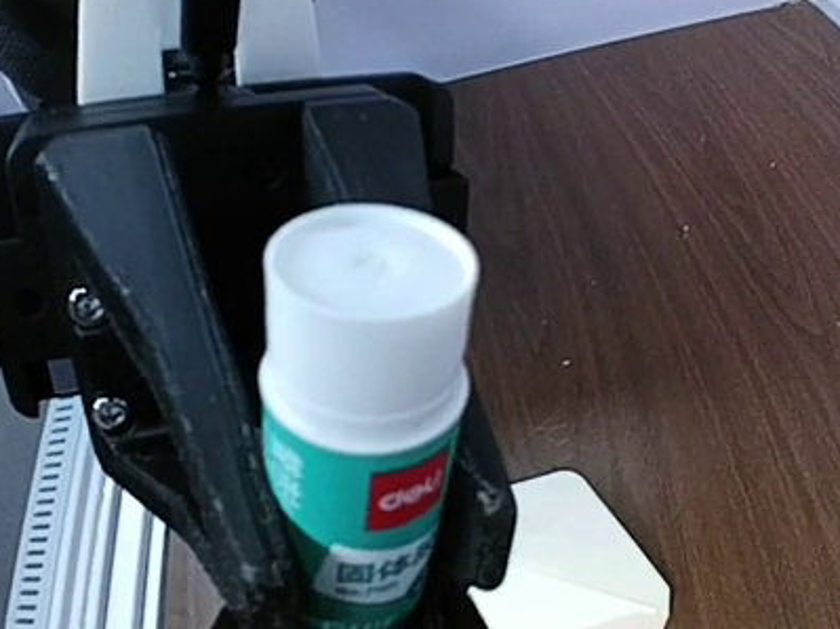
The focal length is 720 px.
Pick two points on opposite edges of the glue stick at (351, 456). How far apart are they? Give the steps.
True size ≈ 1.9 cm
Opposite edges: (263, 453), (454, 460)
Size in the image = √((454 − 263)² + (460 − 453)²) = 191 px
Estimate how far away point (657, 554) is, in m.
0.350
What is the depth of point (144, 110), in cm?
12.3
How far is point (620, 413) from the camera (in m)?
0.423
